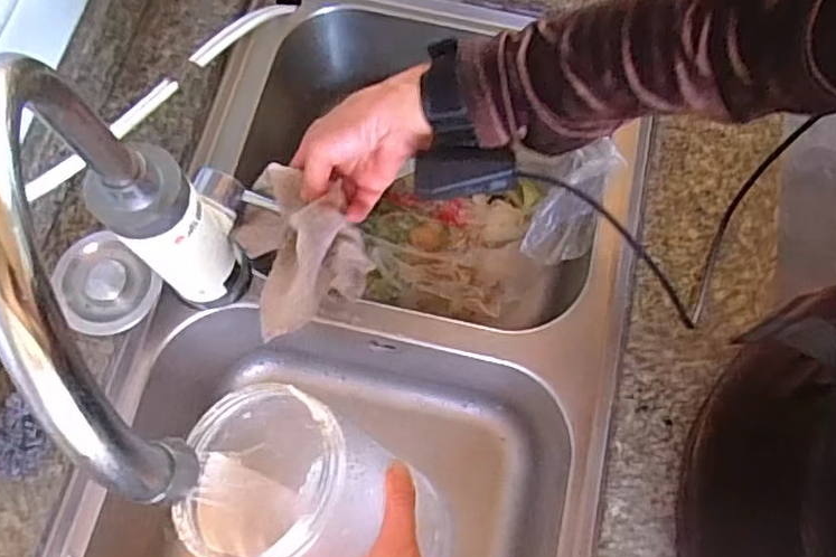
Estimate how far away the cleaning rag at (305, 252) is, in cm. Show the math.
Endpoints: (267, 168), (318, 314)
Real size ≈ 11.6 cm
Size in the image = √((318 − 267)² + (314 − 168)²) = 155 px
Focal length ≈ 690 px
Distance = focal length × real size ÷ size in the image = 690 × 11.6 ÷ 155 = 51.6 cm
